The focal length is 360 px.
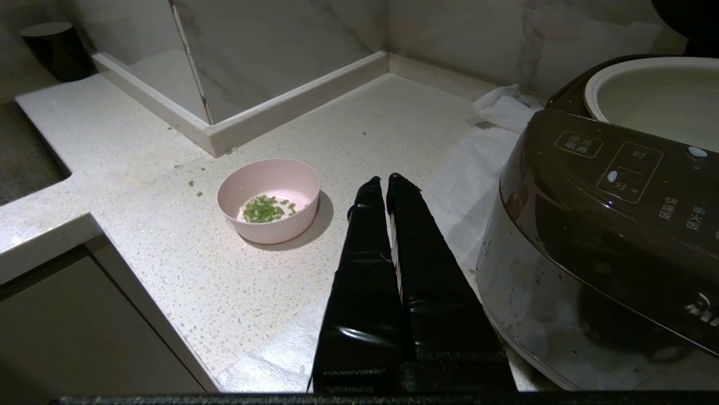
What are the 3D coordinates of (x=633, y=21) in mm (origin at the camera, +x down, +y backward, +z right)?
(-237, -462, 357)

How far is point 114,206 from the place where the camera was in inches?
18.52

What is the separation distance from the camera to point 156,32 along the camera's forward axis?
1.623 feet

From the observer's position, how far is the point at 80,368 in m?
0.58

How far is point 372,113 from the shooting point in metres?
0.63

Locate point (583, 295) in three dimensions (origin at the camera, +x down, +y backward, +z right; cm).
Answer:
(4.8, -18.9, 12.0)

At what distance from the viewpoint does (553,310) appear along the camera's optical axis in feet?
0.71

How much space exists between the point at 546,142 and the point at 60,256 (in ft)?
1.90

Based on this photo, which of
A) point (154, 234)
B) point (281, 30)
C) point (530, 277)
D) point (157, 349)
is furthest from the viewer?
point (157, 349)

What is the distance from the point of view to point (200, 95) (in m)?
0.50

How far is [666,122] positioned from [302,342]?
16.91 inches

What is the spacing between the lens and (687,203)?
0.16 metres

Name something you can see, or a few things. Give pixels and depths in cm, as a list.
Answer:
- dark rice cooker [589, 237]: 17.6 cm
- pale pink bowl [270, 224]: 37.8 cm

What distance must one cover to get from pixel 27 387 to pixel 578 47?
3.085 feet

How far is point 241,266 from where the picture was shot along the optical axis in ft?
1.28

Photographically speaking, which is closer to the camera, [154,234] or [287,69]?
[154,234]

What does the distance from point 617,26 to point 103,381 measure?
0.97 metres

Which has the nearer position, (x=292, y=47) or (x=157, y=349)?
(x=292, y=47)
